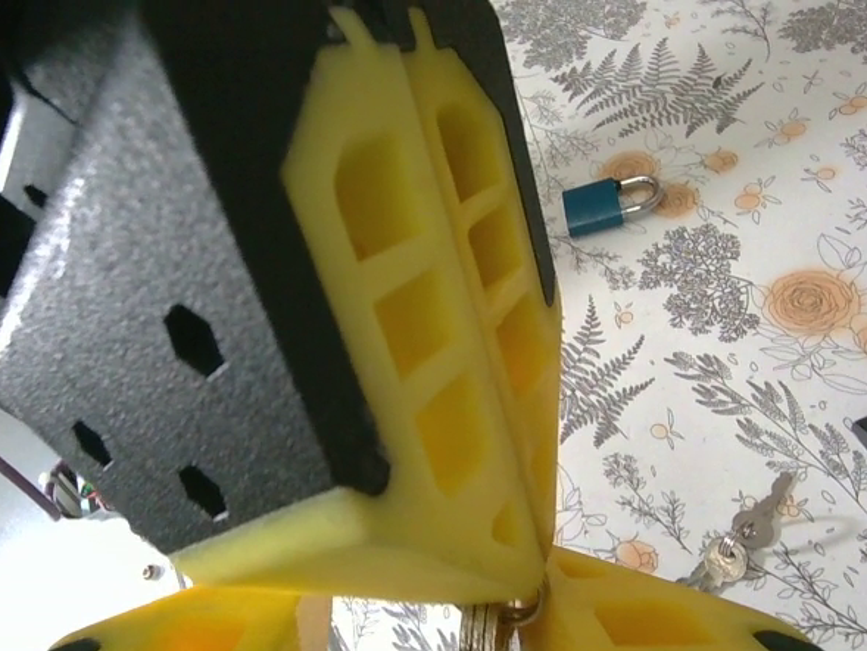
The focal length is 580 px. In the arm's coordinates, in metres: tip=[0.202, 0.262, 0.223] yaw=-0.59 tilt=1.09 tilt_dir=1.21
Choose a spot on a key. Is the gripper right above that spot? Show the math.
Key: pixel (752, 523)
Going straight down, the gripper lands at: (422, 572)
Error right in the image ≈ 0.075 m
Error up in the image ≈ 0.056 m
Image right, in the arm's axes = (cos(yaw), sin(yaw)) = (cos(-0.59), sin(-0.59)) = (0.831, -0.556)
Image up, in the arm's axes = (-sin(yaw), cos(yaw)) = (0.556, 0.831)
Move = error right × image right + error up × image up = 0.075 × (0.831, -0.556) + 0.056 × (0.556, 0.831) = (0.093, 0.005) m
Target = tip + move = (0.202, 0.262) + (0.093, 0.005) = (0.295, 0.267) m
Length of the move = √(0.093² + 0.005²) = 0.093 m
Lined up (within 0.02 m)? 0.093 ≥ 0.02, so no
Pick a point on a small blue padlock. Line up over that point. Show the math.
Small blue padlock: pixel (592, 205)
Going straight down, the gripper lands at: (422, 572)
Error right in the image ≈ 0.047 m
Error up in the image ≈ 0.265 m
Image right, in the arm's axes = (cos(yaw), sin(yaw)) = (cos(-0.59), sin(-0.59)) = (0.831, -0.556)
Image up, in the arm's axes = (-sin(yaw), cos(yaw)) = (0.556, 0.831)
Move = error right × image right + error up × image up = 0.047 × (0.831, -0.556) + 0.265 × (0.556, 0.831) = (0.186, 0.194) m
Target = tip + move = (0.202, 0.262) + (0.186, 0.194) = (0.388, 0.456) m
Length of the move = √(0.186² + 0.194²) = 0.269 m
Lined up already (within 0.02 m)? 0.269 ≥ 0.02, so no
